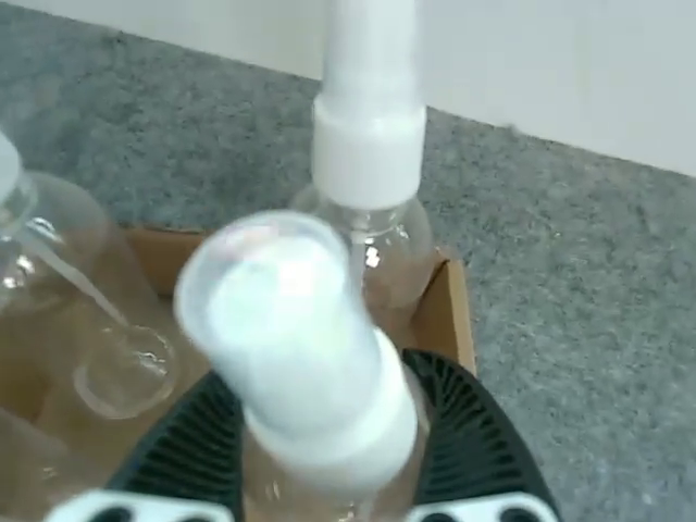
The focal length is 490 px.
1. the depth at the spot at pixel (182,89)?
approximately 27.2 centimetres
2. Less than 9.3 centimetres from the camera: is that where the spot at pixel (555,365) is? Return a boolean.
false
3. Depth estimate for the spot at pixel (138,389), please.
approximately 18.2 centimetres
4. What is the distance between the camera and the spot at pixel (547,56)?
approximately 24.1 centimetres
5. Is the spot at pixel (22,153) set back farther from the camera than the spot at pixel (122,340)? Return a boolean.
true
6. How far is the spot at pixel (283,109) from where the picture was taken?
approximately 27.0 centimetres
